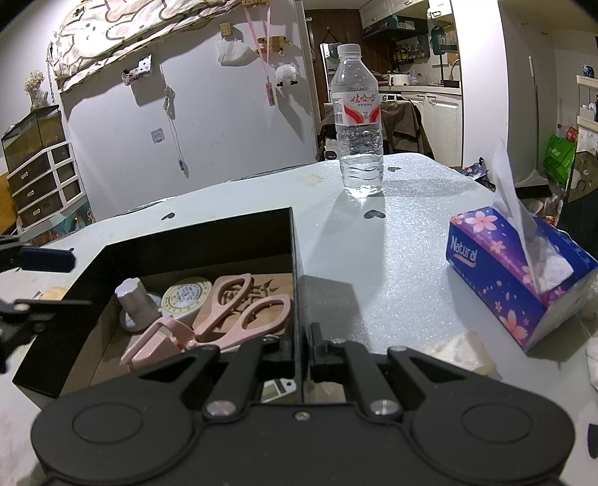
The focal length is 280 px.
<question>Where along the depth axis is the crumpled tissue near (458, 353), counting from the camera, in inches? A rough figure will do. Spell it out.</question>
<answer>Six inches.</answer>
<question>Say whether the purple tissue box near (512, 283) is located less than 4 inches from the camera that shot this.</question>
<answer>No.</answer>
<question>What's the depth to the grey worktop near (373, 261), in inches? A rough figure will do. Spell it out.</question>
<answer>Ten inches.</answer>
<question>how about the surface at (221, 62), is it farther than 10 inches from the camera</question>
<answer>Yes.</answer>
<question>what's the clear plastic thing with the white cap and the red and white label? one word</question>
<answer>bottle</answer>
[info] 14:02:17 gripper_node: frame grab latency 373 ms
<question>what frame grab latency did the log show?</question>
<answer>373 ms</answer>
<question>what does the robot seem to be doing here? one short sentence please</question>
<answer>it seems to be picking items out of or placing them into an open box on the table.</answer>
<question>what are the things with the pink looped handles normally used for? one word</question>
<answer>cutting</answer>
